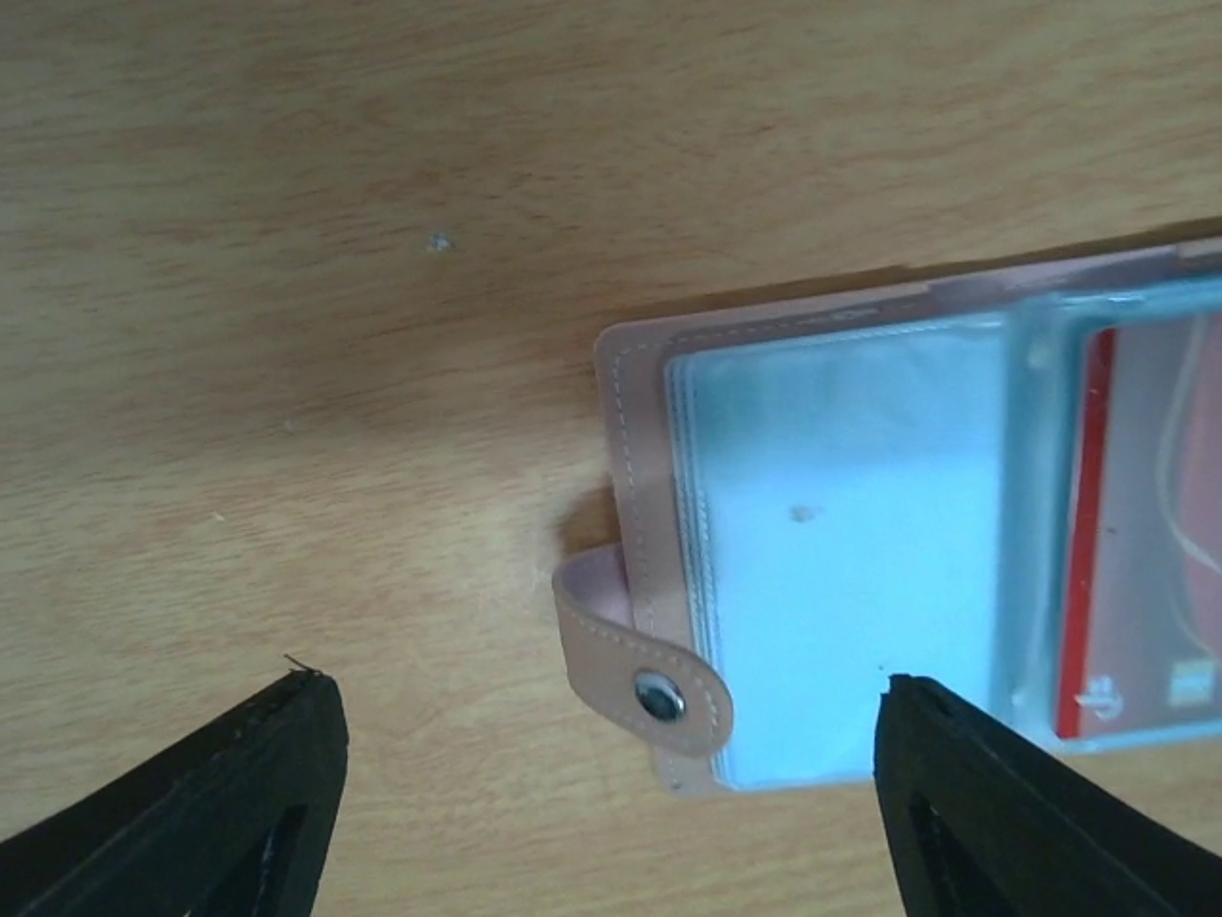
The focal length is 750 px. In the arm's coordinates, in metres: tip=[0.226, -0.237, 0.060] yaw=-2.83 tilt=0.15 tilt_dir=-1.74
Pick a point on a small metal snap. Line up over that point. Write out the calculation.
Small metal snap: at (659, 696)
Going straight down, the gripper lands at: (599, 605)
Gap right in the picture ~ 0.008 m
Gap up in the picture ~ -0.011 m
Picture right, in the arm's axes = (cos(yaw), sin(yaw)) = (cos(-2.83), sin(-2.83)) = (-0.952, -0.307)
Picture up, in the arm's axes = (-sin(yaw), cos(yaw)) = (0.307, -0.952)
Move = gap right * picture right + gap up * picture up = 0.008 * (-0.952, -0.307) + (-0.011) * (0.307, -0.952) = (-0.011, 0.008) m
New position = tip + move = (0.226, -0.237) + (-0.011, 0.008) = (0.215, -0.229) m
Distance to move = sqrt((-0.011)**2 + 0.008**2) = 0.014 m
Lined up already (within 0.02 m)? 0.014 < 0.02, so yes
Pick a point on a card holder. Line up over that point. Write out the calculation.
Card holder: at (860, 476)
Going straight down, the gripper lands at: (599, 605)
Gap right in the picture ~ 0.050 m
Gap up in the picture ~ 0.013 m
Picture right, in the arm's axes = (cos(yaw), sin(yaw)) = (cos(-2.83), sin(-2.83)) = (-0.952, -0.307)
Picture up, in the arm's axes = (-sin(yaw), cos(yaw)) = (0.307, -0.952)
Move = gap right * picture right + gap up * picture up = 0.050 * (-0.952, -0.307) + 0.013 * (0.307, -0.952) = (-0.044, -0.028) m
New position = tip + move = (0.226, -0.237) + (-0.044, -0.028) = (0.182, -0.265) m
Distance to move = sqrt((-0.044)**2 + (-0.028)**2) = 0.052 m
Lined up already (within 0.02 m)? 0.052 >= 0.02, so no
